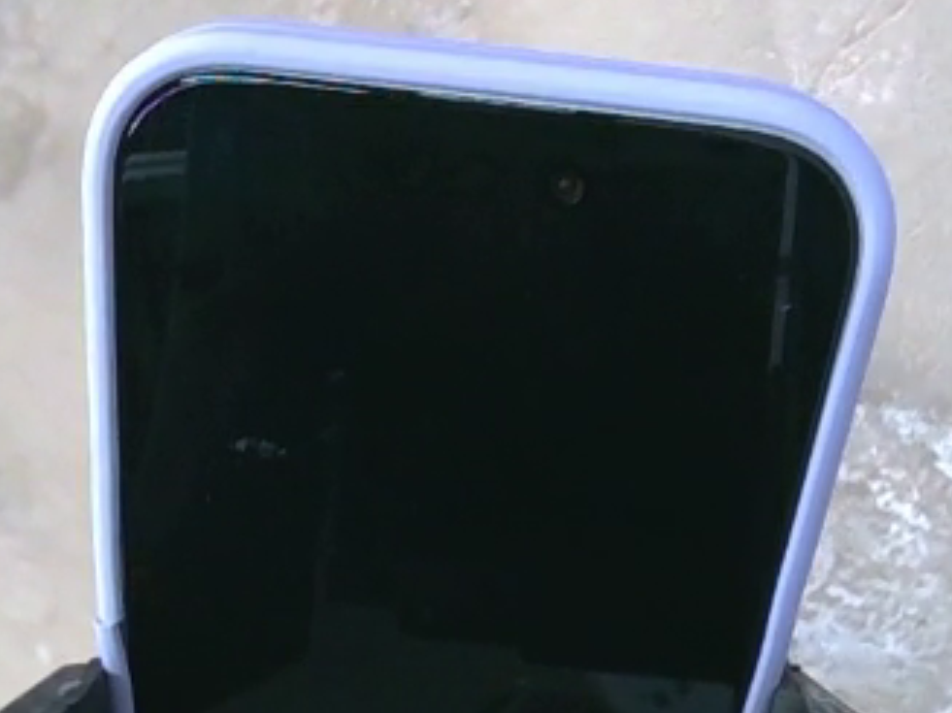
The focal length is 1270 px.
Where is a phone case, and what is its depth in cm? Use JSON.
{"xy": [231, 48], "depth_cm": 10.9}
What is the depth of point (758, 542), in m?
0.126
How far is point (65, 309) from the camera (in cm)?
44.7
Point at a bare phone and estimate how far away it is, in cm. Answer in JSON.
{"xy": [490, 277], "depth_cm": 11.6}
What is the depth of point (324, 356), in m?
0.121
